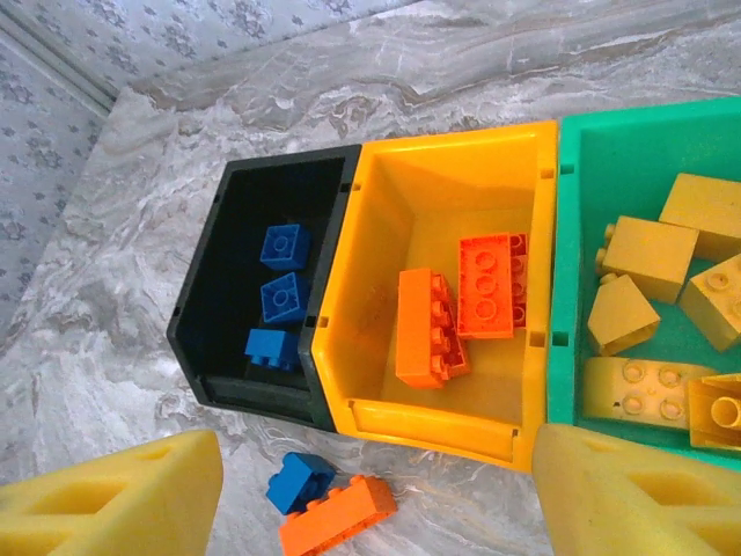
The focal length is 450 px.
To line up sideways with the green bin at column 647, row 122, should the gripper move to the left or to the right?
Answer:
Right
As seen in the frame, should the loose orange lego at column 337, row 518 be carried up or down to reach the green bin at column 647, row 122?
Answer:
Up
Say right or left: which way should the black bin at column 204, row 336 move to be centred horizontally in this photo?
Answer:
Right
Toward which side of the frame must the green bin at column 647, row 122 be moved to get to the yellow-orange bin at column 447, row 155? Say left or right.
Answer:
Left
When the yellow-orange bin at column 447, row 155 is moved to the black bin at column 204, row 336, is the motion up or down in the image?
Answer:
Down
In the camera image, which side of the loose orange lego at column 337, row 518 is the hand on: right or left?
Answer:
Right
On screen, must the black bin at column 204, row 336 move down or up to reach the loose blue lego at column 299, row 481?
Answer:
Down
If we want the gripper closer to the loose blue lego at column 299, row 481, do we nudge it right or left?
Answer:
Left
